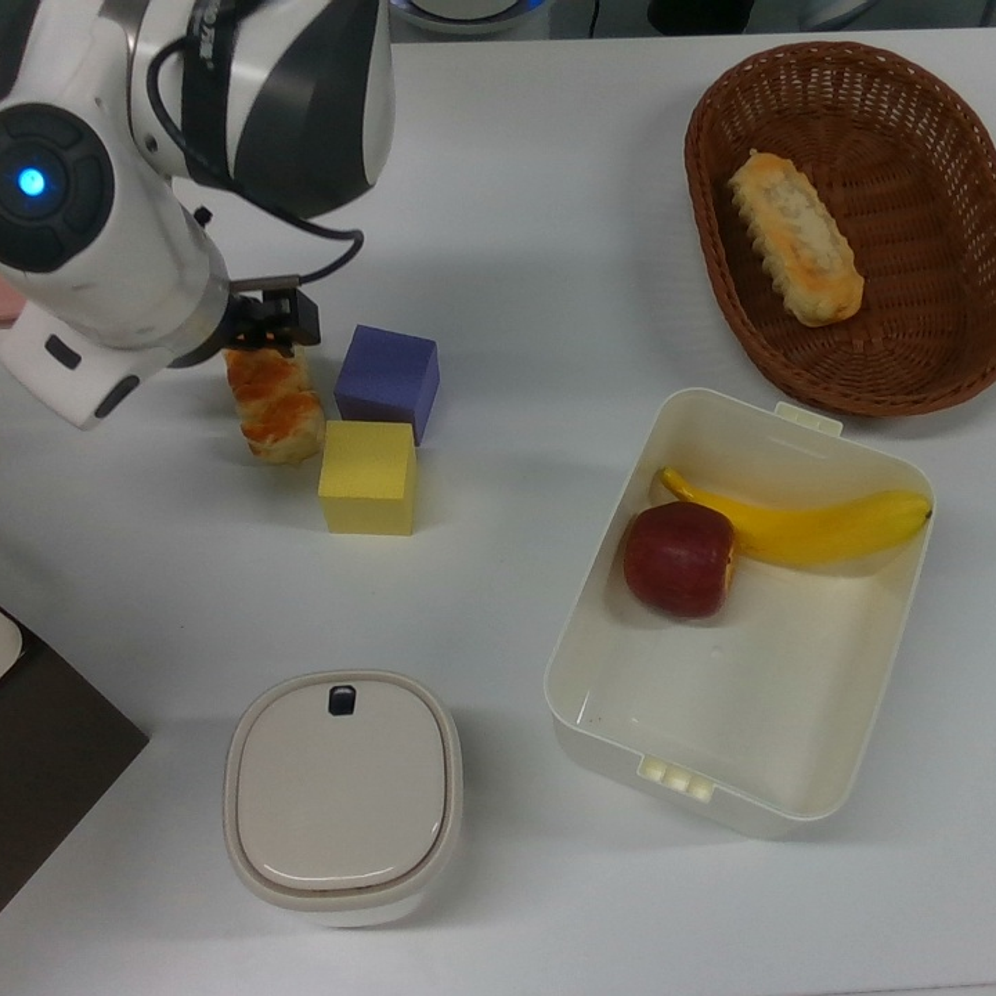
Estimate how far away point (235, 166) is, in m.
0.589
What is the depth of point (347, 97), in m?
0.572
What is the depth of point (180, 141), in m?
0.582
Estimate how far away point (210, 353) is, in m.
0.746
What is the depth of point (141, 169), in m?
0.557
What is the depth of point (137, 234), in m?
0.552
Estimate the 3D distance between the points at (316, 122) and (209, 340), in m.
0.204
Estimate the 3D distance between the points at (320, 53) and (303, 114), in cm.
2.9
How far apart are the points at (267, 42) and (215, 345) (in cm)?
22.3
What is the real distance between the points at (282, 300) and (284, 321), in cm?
1.3
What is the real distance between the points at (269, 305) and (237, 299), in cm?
2.4
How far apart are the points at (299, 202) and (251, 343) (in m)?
0.216
